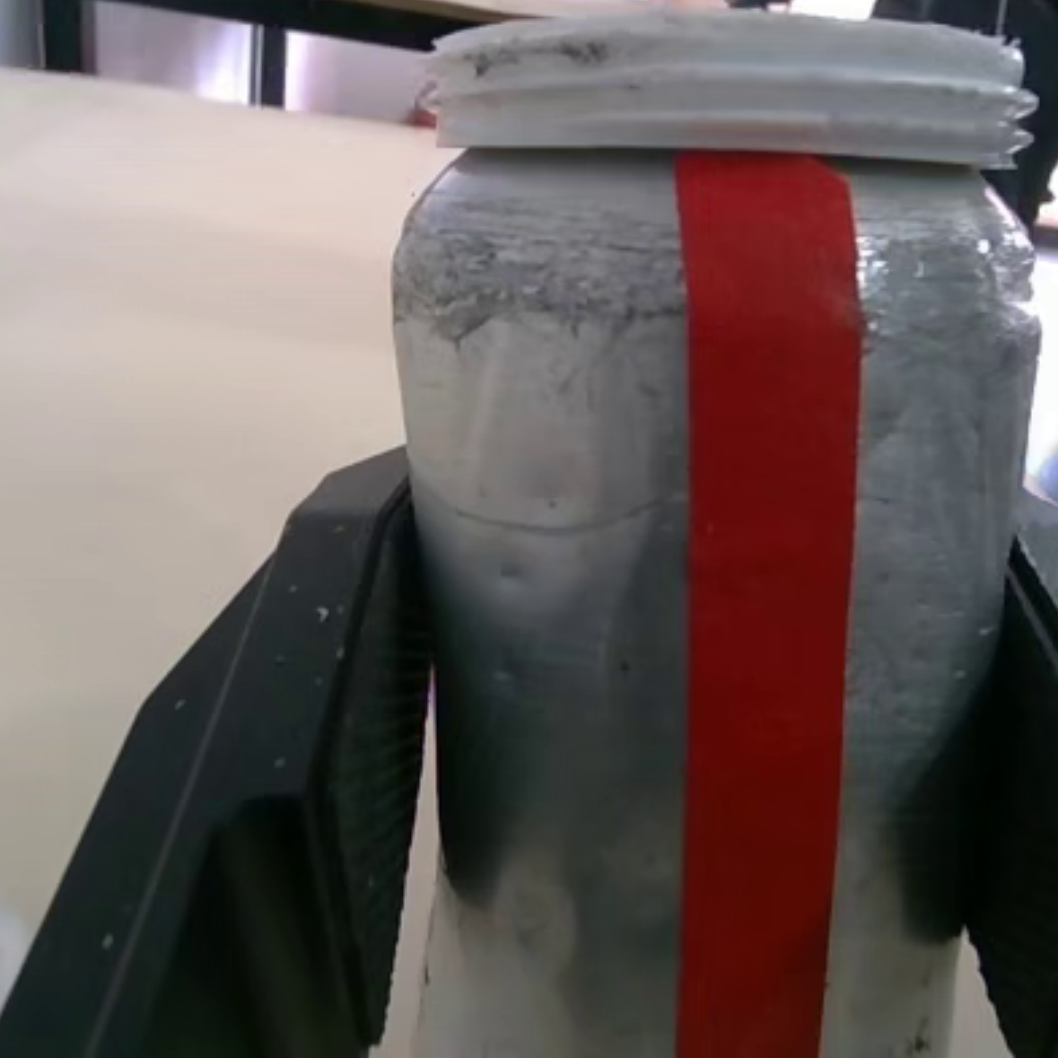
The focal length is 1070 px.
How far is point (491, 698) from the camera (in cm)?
7.3
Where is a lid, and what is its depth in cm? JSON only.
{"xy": [714, 82], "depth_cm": 6.4}
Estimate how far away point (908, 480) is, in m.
0.064
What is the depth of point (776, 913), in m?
0.067
